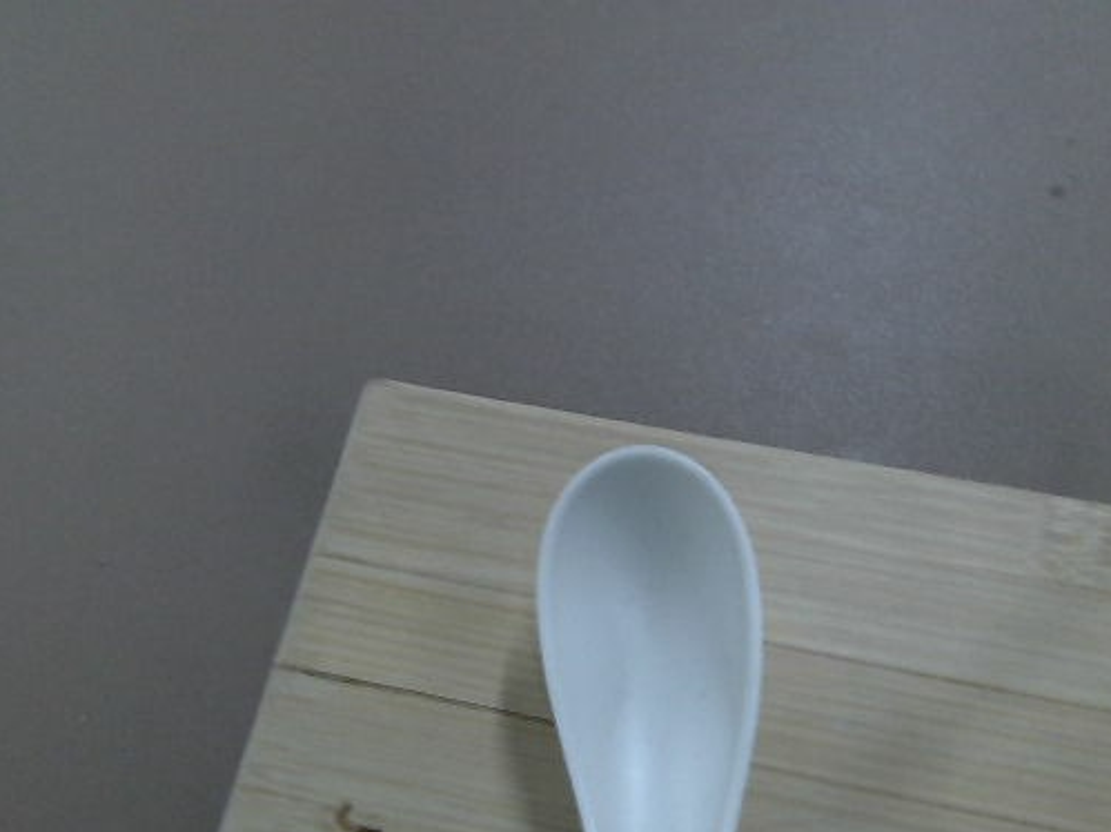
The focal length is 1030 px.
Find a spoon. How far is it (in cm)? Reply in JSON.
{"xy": [649, 590], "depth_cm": 16.8}
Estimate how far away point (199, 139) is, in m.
0.284
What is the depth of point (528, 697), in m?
0.185
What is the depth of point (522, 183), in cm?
27.2
